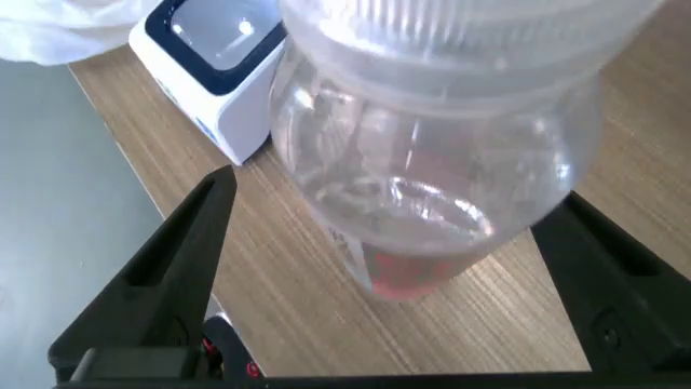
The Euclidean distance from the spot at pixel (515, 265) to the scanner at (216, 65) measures 0.213 metres.
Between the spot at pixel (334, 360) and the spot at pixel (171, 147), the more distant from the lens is the spot at pixel (171, 147).
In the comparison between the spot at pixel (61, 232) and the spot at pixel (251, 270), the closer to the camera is the spot at pixel (251, 270).
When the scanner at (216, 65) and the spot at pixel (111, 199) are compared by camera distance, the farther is the spot at pixel (111, 199).
